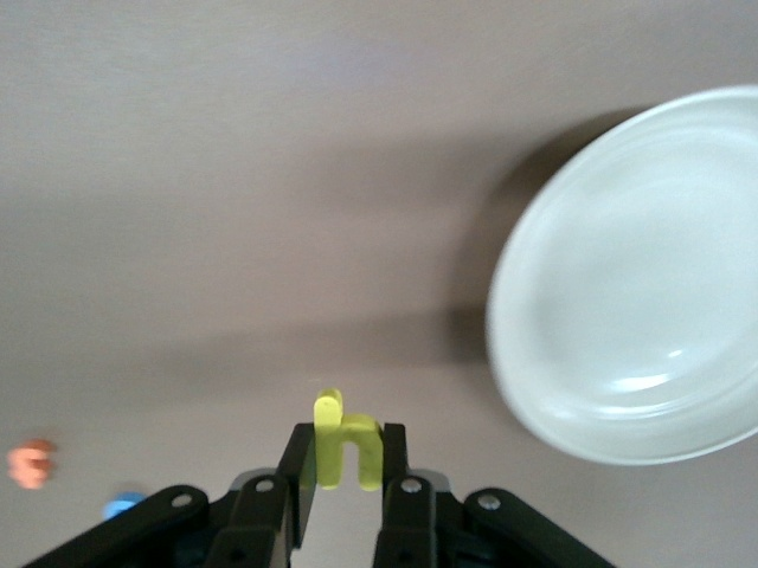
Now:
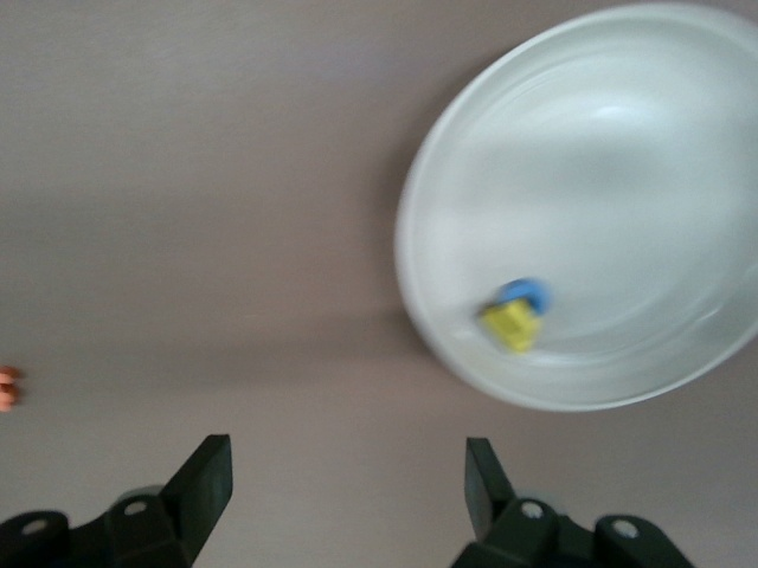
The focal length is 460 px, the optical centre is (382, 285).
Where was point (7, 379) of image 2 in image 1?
[40, 454]
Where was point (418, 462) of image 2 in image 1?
hidden
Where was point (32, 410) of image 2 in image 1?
[63, 483]
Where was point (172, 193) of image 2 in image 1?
[236, 260]
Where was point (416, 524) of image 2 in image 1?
out of view
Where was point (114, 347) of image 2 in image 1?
[160, 416]
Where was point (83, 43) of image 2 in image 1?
[151, 108]
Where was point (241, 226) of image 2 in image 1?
[308, 292]
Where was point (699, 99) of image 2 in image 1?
out of view
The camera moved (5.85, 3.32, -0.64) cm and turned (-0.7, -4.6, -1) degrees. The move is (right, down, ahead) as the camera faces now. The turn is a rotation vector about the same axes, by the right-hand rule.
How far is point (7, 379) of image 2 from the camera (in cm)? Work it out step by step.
Match in image 1: (40, 454)
Lens distortion: small
Without the rotation = (40, 454) rotated by (0.7, 4.6, 1) degrees = (93, 433)
Parallax in x = 93 - 7 = 86 px
Pixels from centre = 93 - 382 = -289 px
Depth = (focal length * move right - pixels from centre * move ahead) / parallax = (460 * 5.85 - (-289) * (-0.64)) / 86 = (2691 - 184.96) / 86 = 2506.04 / 86 = 29.1 cm
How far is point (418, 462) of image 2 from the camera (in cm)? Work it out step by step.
Match in image 1: hidden, so can't triangulate
Estimated depth: about 31.0 cm
